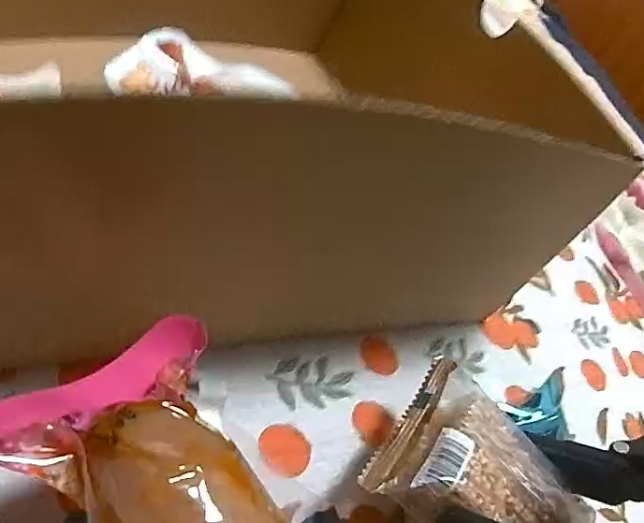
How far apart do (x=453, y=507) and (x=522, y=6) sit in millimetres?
948

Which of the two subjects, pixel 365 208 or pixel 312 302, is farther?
pixel 312 302

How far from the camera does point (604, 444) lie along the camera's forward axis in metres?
0.28

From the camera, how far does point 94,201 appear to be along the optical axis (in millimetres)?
125

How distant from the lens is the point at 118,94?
103 mm

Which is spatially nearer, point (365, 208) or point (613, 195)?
point (365, 208)

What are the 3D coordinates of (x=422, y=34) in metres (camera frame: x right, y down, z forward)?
(0.062, -0.133, 0.314)

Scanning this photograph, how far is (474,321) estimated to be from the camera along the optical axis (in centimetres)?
28.9

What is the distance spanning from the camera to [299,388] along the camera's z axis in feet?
0.73

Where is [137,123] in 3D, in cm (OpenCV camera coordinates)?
(-3.6, -2.9, 11.0)

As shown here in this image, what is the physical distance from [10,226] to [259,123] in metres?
0.06

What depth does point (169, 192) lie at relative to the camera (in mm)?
132

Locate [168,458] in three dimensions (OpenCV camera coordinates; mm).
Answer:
(-29, 38, 103)

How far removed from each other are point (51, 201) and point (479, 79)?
23.0cm

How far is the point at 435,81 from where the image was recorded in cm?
30.8

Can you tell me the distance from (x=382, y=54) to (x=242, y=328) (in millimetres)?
215

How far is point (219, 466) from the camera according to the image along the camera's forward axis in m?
0.11

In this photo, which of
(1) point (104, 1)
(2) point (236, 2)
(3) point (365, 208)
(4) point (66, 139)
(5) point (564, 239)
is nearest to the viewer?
(4) point (66, 139)

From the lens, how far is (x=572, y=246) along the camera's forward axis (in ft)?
1.27

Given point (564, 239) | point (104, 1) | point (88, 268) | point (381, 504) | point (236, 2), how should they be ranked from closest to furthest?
point (88, 268), point (381, 504), point (564, 239), point (104, 1), point (236, 2)

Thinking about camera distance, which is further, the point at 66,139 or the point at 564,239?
the point at 564,239

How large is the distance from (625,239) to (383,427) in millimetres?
373

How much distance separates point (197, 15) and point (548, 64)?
21.2 cm
